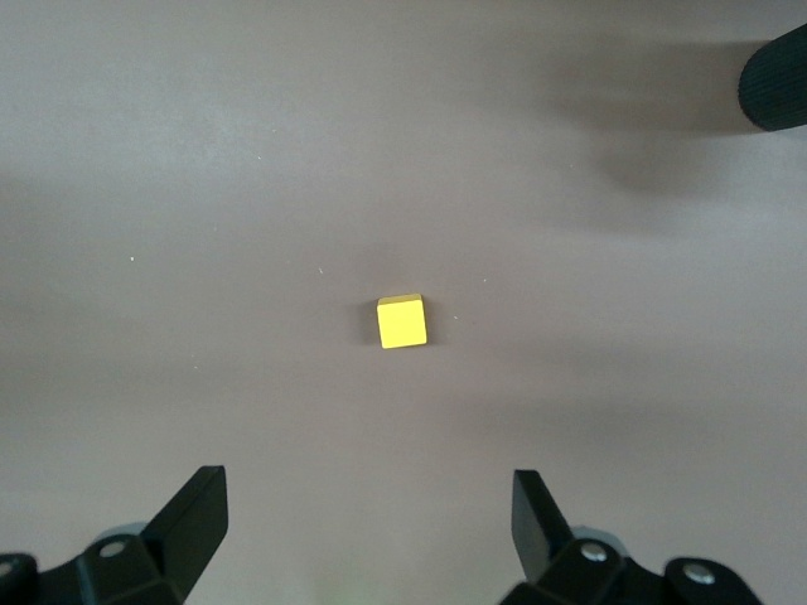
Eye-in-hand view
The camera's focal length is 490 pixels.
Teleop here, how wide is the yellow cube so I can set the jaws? I'd put it at 49 millimetres.
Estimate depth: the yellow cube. About 534 millimetres.
